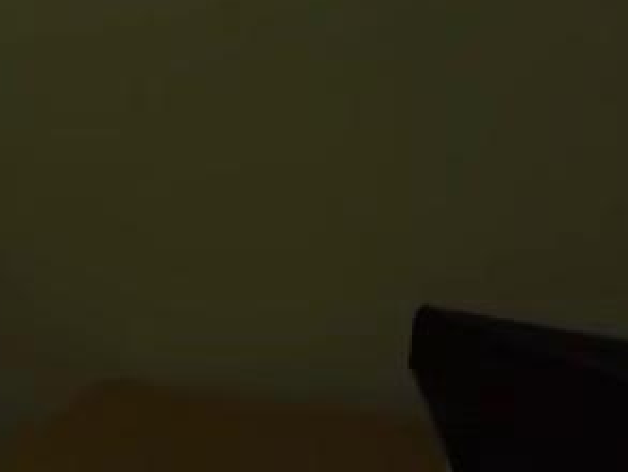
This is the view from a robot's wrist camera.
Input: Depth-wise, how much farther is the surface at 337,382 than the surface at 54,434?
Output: Around 14.3 centimetres
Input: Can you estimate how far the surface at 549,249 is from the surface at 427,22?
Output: Around 20.6 centimetres
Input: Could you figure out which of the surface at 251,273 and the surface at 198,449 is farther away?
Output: The surface at 251,273
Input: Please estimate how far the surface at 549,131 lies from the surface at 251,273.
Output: Around 26.6 centimetres
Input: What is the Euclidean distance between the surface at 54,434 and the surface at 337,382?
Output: Around 24.0 centimetres
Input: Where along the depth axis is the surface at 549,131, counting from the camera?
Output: Around 56.7 centimetres
